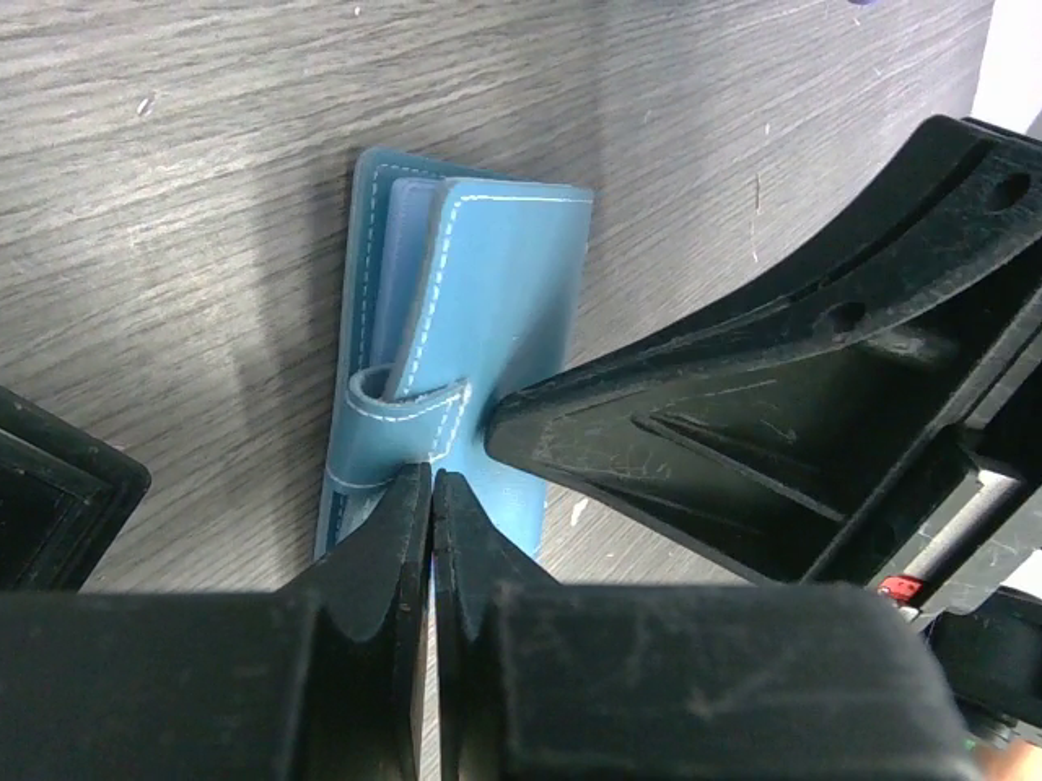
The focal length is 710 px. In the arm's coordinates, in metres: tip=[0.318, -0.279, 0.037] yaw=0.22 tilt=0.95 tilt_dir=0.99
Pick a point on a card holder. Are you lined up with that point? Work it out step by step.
Card holder: pixel (468, 236)
Where the gripper would land if lowered straight down: (360, 452)
Error right in the picture ≈ 0.003 m
Error up in the picture ≈ 0.051 m
Picture right, in the arm's axes = (cos(yaw), sin(yaw)) = (cos(0.22), sin(0.22)) = (0.976, 0.218)
Picture up, in the arm's axes = (-sin(yaw), cos(yaw)) = (-0.218, 0.976)
Move = error right × picture right + error up × picture up = 0.003 × (0.976, 0.218) + 0.051 × (-0.218, 0.976) = (-0.008, 0.050) m
Target = tip + move = (0.318, -0.279) + (-0.008, 0.050) = (0.310, -0.229) m
Distance to move = √((-0.008)² + 0.050²) = 0.051 m
Lined up (within 0.02 m)? 0.051 ≥ 0.02, so no
